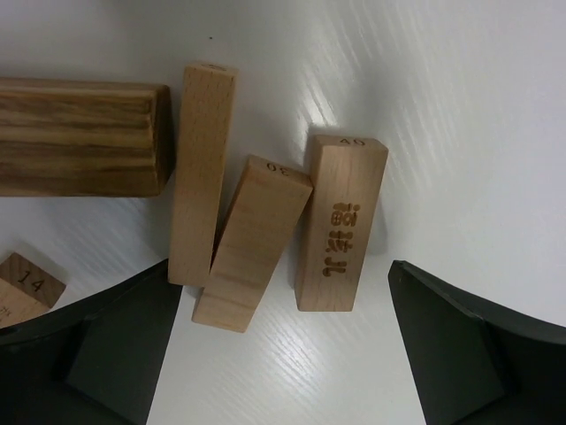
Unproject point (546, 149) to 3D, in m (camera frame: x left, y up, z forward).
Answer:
(-0.108, 0.028, 0.145)

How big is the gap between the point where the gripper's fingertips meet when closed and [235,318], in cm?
3.1

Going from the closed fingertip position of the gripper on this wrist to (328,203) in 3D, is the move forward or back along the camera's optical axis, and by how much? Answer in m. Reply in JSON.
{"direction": "back", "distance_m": 0.018}

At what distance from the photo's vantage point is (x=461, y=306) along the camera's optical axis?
0.299ft

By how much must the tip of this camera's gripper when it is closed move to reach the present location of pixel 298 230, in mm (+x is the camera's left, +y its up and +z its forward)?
(-7, 16, 0)

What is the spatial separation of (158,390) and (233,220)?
119mm

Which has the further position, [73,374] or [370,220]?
[370,220]

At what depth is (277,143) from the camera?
0.131m

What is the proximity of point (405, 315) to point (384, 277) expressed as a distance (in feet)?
0.130

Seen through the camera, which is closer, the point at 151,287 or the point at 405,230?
the point at 151,287

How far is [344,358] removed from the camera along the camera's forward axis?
190mm

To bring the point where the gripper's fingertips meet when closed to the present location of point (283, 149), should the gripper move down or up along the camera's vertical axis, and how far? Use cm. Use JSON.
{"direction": "up", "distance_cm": 4.7}

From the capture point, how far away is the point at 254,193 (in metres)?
0.125

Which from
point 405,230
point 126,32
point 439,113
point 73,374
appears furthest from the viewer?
point 405,230

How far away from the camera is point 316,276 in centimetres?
14.6

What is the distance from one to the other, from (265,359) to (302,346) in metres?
0.021

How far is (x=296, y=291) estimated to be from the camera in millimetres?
157

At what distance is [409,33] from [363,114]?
3.0 cm

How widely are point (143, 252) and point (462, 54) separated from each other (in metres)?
0.145

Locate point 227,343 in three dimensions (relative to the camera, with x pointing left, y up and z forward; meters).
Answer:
(0.031, -0.064, 0.176)

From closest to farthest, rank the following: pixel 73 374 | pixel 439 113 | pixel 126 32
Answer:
pixel 73 374, pixel 126 32, pixel 439 113

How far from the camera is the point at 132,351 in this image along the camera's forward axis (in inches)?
4.03

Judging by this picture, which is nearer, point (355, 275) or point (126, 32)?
point (126, 32)

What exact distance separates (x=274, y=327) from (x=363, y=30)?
0.443 ft

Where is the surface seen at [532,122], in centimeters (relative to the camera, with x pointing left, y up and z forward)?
(-9.8, 3.8, 13.9)

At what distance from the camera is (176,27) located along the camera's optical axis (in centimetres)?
11.0

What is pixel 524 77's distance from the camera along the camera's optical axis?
0.426ft
